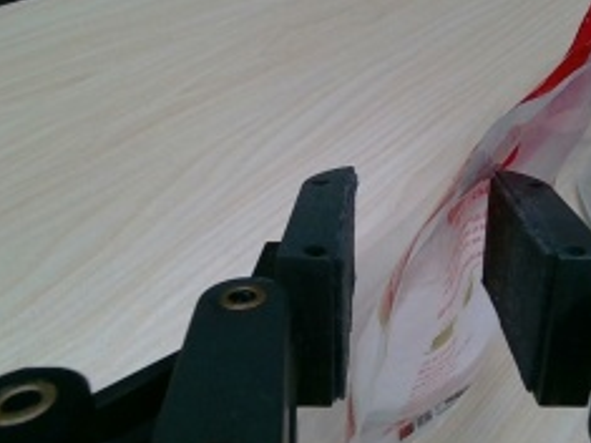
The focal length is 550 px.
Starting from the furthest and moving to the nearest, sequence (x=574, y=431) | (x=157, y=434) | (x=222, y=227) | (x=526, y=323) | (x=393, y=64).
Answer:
(x=393, y=64) > (x=222, y=227) > (x=574, y=431) > (x=526, y=323) > (x=157, y=434)

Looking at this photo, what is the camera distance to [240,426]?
55mm

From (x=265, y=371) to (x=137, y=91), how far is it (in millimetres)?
365

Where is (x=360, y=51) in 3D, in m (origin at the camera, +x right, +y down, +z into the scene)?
(0.054, -0.137, 0.438)

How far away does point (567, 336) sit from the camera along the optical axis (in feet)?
0.25

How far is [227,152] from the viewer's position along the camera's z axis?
0.36 metres

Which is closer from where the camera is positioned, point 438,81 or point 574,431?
point 574,431

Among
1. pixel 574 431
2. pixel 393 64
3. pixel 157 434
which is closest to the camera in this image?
pixel 157 434

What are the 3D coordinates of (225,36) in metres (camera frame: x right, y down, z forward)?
(-0.053, -0.146, 0.443)

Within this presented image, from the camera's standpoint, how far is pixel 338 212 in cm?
9.5

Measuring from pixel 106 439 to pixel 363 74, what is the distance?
384 mm

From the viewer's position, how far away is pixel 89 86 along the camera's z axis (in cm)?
39.8

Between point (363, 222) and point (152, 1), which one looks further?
point (152, 1)

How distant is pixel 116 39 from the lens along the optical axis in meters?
0.43

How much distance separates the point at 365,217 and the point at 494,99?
164mm

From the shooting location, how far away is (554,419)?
25.1cm

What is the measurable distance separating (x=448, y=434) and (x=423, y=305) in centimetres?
14.1

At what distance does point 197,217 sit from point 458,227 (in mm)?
226

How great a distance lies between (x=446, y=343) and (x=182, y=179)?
0.737ft

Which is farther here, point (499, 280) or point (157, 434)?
point (499, 280)

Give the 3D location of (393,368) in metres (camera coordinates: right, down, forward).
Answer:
(0.029, 0.044, 0.161)

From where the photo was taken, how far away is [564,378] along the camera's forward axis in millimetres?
78

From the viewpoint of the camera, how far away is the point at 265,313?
7.3 centimetres
